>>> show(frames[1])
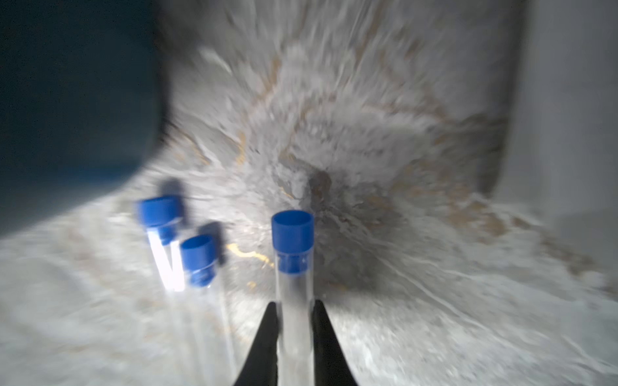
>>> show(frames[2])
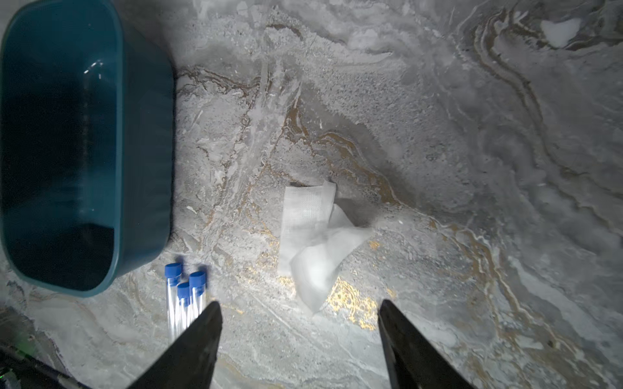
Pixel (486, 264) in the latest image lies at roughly 16 cm from the camera.
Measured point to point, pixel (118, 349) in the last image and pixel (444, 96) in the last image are 43 cm apart.
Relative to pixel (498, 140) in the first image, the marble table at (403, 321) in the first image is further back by 2 cm.
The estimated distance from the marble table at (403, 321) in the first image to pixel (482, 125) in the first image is 9 cm.
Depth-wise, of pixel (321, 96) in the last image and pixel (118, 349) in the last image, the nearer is pixel (321, 96) in the last image.
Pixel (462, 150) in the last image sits 17 cm from the camera.
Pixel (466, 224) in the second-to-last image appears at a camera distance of 10 cm.
